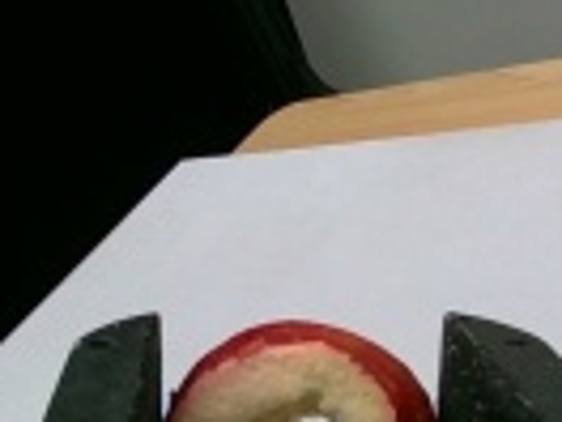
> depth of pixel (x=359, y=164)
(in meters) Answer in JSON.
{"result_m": 0.502}
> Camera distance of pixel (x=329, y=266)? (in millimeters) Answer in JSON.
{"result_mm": 429}
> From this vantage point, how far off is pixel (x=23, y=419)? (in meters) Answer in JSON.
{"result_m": 0.448}
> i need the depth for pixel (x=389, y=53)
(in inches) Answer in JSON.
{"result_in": 66.9}
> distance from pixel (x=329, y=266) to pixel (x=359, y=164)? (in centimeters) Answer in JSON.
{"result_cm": 9.0}
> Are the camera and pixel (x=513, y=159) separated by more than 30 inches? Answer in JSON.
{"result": false}
